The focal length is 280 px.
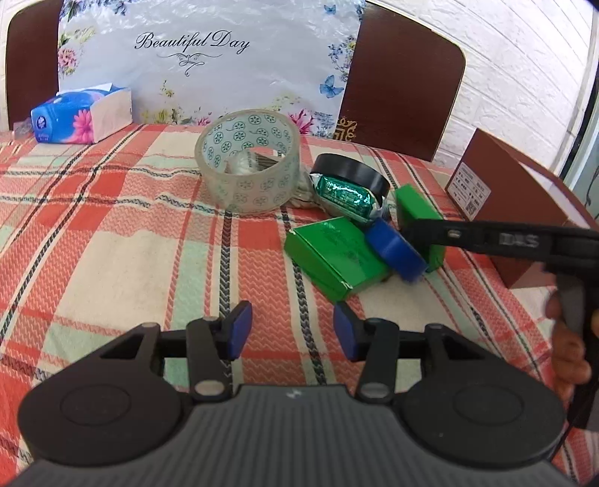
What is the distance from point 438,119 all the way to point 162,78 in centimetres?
46.6

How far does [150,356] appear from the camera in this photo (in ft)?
0.23

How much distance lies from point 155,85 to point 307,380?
42.3 cm

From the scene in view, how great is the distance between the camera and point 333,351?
0.501ft

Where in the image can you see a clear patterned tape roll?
[249, 164]

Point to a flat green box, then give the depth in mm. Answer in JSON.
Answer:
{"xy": [333, 259], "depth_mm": 183}

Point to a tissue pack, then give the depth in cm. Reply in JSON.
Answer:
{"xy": [80, 114], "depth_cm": 24.7}

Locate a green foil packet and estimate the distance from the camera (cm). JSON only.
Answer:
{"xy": [344, 194], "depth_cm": 22.1}

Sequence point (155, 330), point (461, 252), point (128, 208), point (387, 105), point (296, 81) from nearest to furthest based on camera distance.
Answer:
1. point (155, 330)
2. point (128, 208)
3. point (461, 252)
4. point (296, 81)
5. point (387, 105)

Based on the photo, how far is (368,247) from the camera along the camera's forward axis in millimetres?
206

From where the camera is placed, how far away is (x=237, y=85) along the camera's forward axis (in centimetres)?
36.0

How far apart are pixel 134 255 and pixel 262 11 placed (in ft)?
1.17

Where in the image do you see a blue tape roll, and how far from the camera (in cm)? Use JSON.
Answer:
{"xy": [396, 248], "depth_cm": 19.0}

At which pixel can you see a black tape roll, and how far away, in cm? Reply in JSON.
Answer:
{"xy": [349, 174], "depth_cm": 22.5}

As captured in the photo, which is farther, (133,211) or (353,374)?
(133,211)

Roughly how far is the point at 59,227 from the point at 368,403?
0.24 m

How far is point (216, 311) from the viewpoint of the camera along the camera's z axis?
0.16m

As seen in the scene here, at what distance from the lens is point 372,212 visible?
21.0 centimetres

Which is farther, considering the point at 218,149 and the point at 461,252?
the point at 461,252

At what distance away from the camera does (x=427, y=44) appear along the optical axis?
1.089 feet

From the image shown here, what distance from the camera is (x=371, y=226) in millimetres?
210

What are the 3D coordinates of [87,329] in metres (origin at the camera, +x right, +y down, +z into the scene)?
(-0.117, 0.050, 0.122)

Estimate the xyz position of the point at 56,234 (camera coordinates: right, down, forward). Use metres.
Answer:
(-0.188, -0.006, 0.164)
